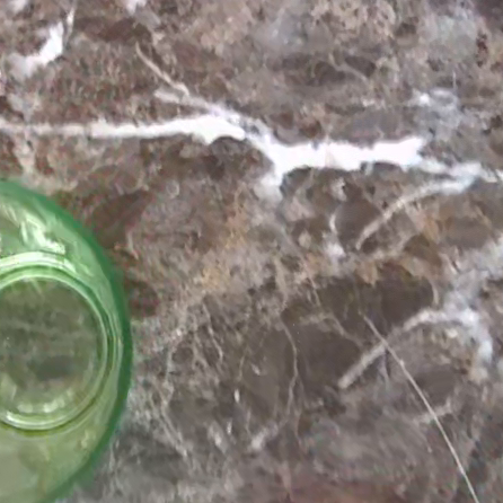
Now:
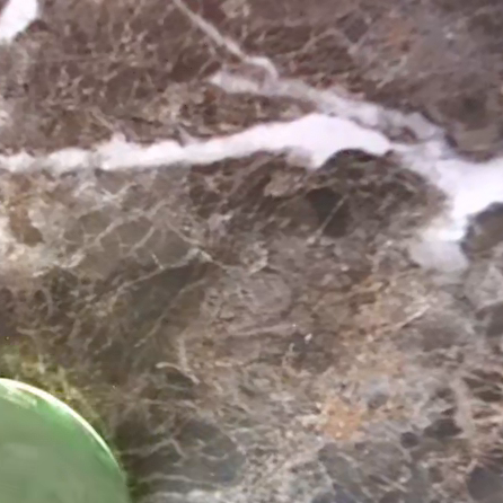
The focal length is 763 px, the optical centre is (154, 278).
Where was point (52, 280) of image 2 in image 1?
[58, 196]
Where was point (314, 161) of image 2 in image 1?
[206, 140]
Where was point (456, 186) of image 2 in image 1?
[278, 158]
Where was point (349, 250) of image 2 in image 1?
[223, 188]
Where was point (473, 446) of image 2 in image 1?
[284, 295]
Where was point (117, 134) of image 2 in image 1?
[101, 118]
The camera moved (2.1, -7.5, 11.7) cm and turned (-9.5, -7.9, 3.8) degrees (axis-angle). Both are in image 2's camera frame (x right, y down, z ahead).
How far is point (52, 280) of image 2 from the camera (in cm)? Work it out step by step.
Same point in image 1: (58, 196)
Lens distortion: small, but non-square pixels can throw off triangulation
Depth ≈ 16.3 cm
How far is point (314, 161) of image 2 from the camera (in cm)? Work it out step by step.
Same point in image 1: (206, 140)
Lens distortion: small, but non-square pixels can throw off triangulation
Depth ≈ 15.1 cm
